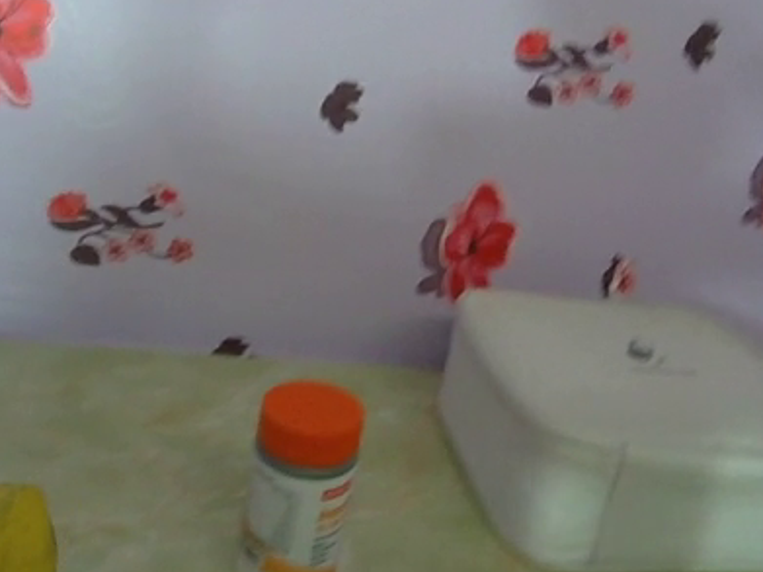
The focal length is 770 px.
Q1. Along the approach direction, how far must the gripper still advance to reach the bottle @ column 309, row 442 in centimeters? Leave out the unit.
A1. 19.6

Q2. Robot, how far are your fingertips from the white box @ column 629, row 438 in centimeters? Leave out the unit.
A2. 38.4

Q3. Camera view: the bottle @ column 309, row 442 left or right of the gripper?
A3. left

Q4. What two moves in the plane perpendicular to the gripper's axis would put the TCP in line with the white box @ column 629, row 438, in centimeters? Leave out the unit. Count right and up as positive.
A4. 12.4, -24.7

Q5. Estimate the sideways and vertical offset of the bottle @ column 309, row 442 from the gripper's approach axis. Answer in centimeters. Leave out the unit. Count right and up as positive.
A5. -5.0, -18.5

